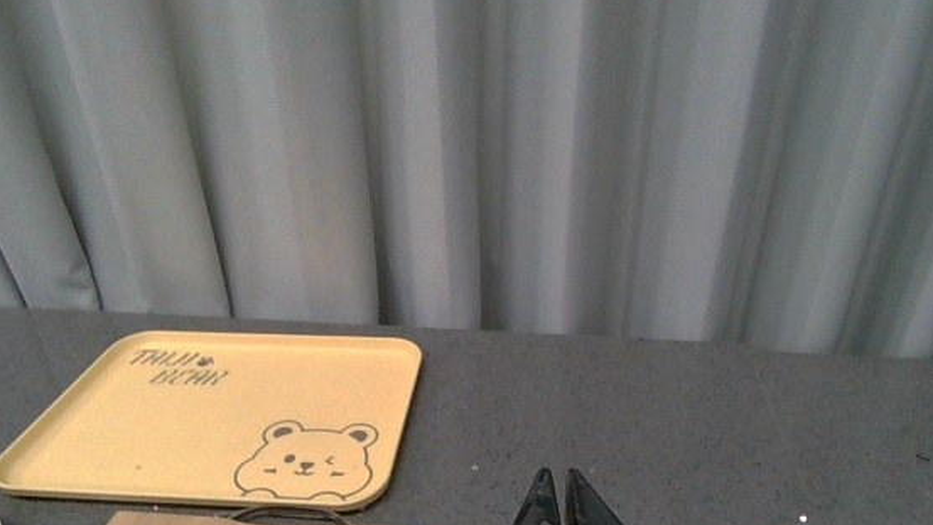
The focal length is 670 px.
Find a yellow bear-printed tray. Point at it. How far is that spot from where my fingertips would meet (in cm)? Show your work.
Where the fingertips would meet: at (537, 487), depth: about 10.0 cm
Yellow bear-printed tray: at (204, 419), depth: about 58.1 cm
Forward = object depth - fingertip depth = 58.1 - 10.0 = 48.1 cm
Right of the fingertips: about -25.1 cm
Down from the fingertips: about 5.0 cm
Total distance = sqrt(forward^2 + right^2 + down^2) = sqrt(48.1^2 + (-25.1)^2 + 5.0^2) = 54.5 cm
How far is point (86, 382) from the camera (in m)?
0.62
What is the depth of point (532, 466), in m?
0.53
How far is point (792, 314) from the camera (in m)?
0.69
